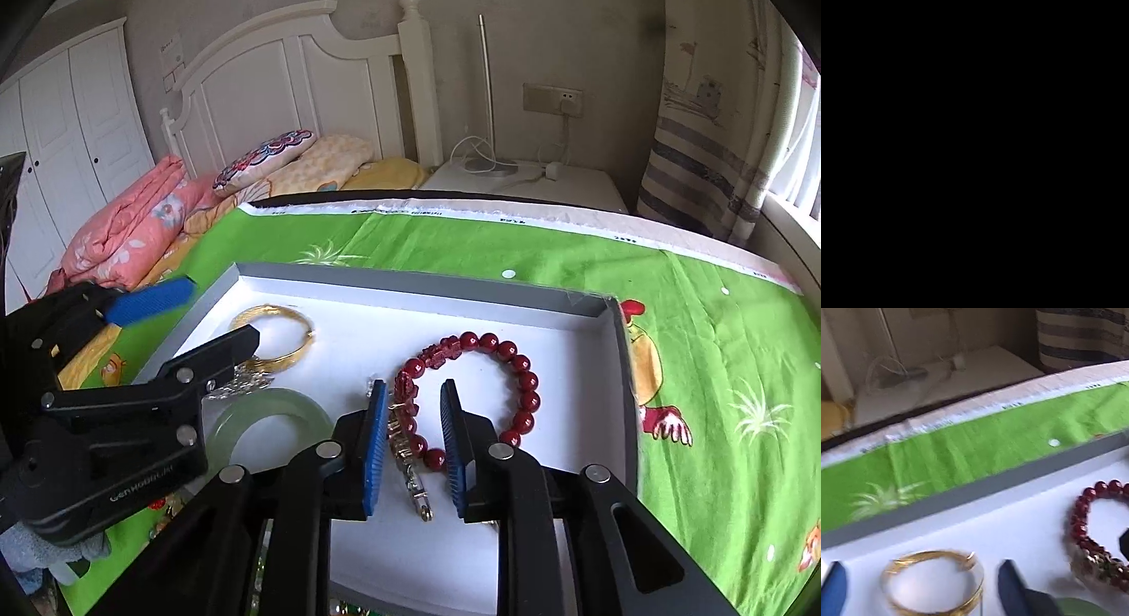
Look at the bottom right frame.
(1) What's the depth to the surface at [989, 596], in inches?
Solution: The camera is 6.5 in from the surface at [989, 596].
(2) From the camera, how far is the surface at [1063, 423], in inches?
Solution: The depth is 12.0 in.
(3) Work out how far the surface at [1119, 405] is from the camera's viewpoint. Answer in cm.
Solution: I'd say 32.0 cm.
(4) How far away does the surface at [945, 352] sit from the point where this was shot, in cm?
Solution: It's about 97.7 cm away.
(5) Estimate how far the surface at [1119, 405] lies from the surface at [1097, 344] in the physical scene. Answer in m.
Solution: Close to 0.490 m.
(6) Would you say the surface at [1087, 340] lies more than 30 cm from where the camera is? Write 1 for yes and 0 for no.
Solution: 1
